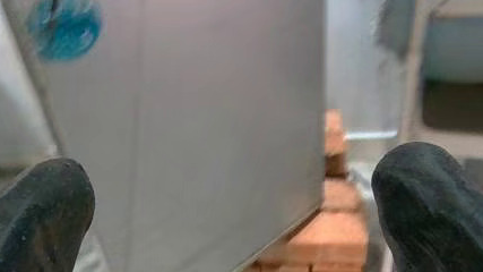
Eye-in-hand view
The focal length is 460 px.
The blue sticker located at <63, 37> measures 7 centimetres across.
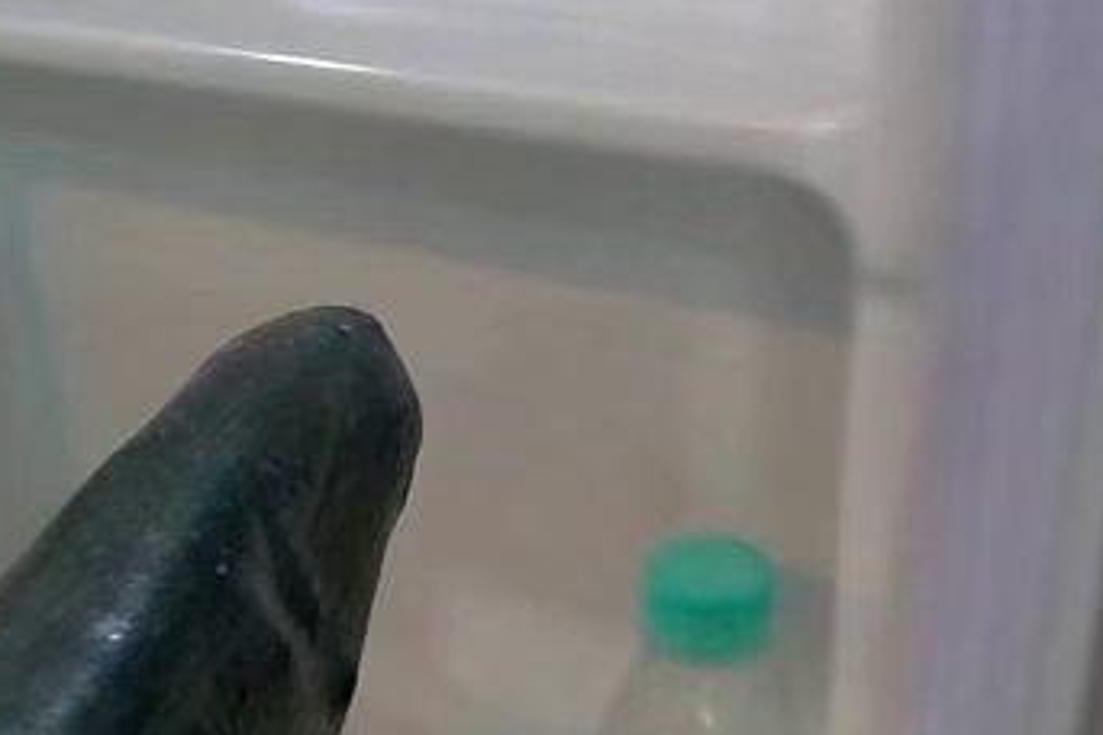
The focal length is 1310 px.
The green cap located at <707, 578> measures 3 centimetres across.
